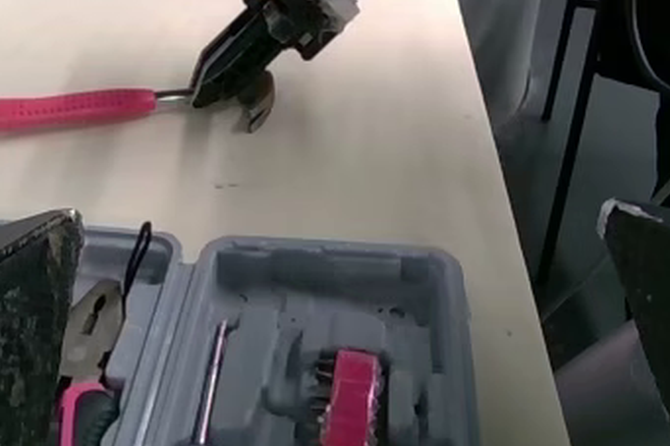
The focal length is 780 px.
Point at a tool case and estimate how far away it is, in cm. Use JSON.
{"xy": [299, 301], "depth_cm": 32.6}
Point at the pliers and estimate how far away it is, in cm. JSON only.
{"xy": [95, 323], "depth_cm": 31.7}
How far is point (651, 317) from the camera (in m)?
0.093
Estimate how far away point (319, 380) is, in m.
0.293
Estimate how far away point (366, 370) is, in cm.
28.8
